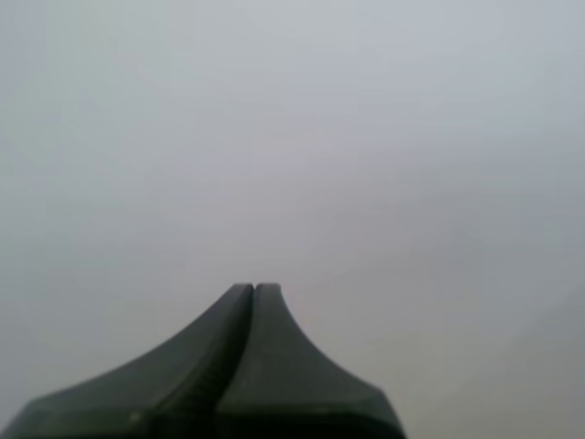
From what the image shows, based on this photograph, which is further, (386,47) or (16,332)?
(16,332)

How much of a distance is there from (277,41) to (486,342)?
1.397ft

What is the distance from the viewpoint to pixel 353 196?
41.5 centimetres

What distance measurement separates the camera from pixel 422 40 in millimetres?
386

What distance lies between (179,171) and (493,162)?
0.342 meters

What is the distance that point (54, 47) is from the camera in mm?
376

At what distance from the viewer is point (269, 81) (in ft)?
1.272

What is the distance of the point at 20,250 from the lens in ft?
1.356

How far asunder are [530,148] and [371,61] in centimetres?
20.3

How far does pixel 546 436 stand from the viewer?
19.38 inches

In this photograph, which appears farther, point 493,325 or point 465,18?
point 493,325

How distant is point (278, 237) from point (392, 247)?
0.130 metres

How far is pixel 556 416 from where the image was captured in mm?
486

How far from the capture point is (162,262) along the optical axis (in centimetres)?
42.2

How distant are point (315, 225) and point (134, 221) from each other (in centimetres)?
19.6

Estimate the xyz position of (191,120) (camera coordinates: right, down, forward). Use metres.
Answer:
(-0.104, -0.102, 0.393)

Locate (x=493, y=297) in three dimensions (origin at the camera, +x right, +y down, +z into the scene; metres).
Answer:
(0.243, 0.094, 0.447)

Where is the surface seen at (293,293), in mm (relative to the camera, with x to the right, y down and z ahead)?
(1, 85, 436)

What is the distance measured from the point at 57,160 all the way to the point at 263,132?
21.5 cm

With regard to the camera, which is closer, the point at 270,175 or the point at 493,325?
the point at 270,175

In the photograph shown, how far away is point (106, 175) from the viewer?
40.1cm
